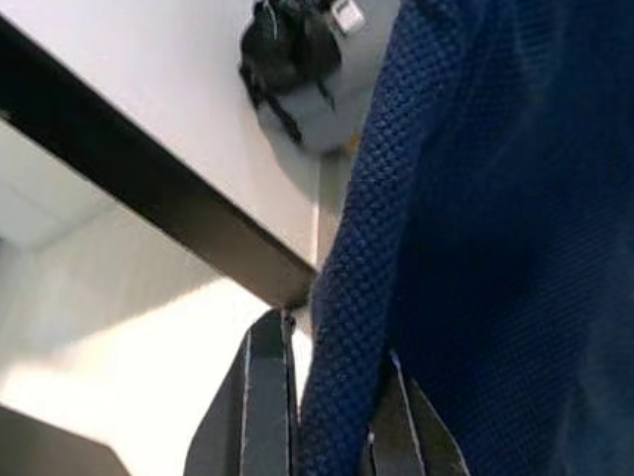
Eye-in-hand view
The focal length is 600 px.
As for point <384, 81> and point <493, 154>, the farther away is point <493, 154>.
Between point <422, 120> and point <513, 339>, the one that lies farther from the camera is point <513, 339>.
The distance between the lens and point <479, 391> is 10.5 cm.
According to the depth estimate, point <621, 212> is 12.7 cm from the camera.
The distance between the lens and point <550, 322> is 11.2 cm.
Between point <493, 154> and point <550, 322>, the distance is 3.4 cm.
